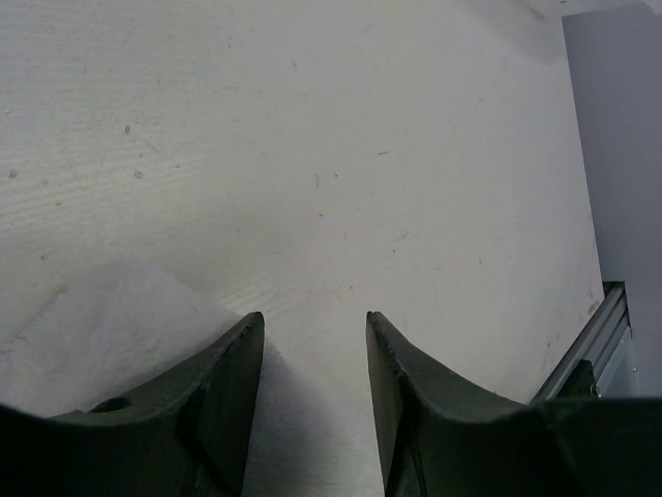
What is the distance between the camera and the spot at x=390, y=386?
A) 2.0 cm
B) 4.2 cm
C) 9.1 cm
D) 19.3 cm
C

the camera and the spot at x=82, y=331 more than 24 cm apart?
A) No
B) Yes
A

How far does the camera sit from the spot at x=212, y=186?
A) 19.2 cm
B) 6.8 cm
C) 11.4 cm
A

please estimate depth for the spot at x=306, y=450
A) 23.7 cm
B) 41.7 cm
A

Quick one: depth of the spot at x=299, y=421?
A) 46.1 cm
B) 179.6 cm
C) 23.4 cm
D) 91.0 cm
C

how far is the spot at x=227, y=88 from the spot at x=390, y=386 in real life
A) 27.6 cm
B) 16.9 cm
B

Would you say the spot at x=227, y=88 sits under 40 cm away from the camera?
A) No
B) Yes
B

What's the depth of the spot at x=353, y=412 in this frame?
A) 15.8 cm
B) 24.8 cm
B

